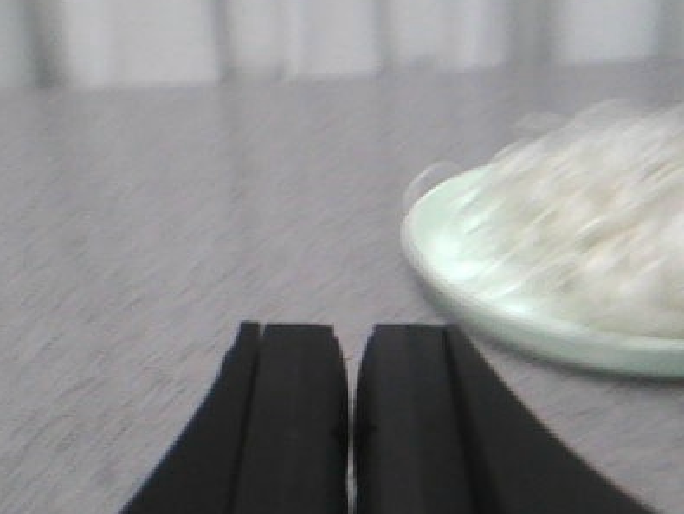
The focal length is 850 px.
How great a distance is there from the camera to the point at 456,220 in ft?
1.340

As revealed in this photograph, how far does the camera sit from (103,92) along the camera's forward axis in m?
0.682

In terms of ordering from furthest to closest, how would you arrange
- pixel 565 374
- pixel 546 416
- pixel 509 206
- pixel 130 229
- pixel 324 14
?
pixel 324 14 → pixel 130 229 → pixel 509 206 → pixel 565 374 → pixel 546 416

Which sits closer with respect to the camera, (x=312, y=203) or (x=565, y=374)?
(x=565, y=374)

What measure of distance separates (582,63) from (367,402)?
26.40 inches

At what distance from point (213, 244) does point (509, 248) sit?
0.471ft

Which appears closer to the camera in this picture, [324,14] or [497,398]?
[497,398]

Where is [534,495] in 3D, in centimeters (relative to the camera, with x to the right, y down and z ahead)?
(1.7, 2.1, 7.7)

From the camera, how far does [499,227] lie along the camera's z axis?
0.384 meters

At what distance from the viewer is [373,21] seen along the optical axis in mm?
698

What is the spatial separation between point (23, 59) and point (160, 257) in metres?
0.379

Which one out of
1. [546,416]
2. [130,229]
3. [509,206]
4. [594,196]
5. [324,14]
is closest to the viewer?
[546,416]

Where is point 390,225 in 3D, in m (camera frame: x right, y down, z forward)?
(0.024, -0.016, 0.427)

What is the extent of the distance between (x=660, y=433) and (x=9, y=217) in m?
0.342

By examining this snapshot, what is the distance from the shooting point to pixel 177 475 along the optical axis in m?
0.083

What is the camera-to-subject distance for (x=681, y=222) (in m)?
0.284

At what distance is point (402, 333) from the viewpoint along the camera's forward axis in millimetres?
115

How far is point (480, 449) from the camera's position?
8.6 cm

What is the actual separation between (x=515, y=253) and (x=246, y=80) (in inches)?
16.31

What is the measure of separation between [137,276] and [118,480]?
5.40 inches

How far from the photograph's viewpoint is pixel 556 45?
743 mm

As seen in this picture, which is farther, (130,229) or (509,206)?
(130,229)

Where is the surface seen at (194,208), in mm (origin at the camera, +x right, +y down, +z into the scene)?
(-79, -26, 458)
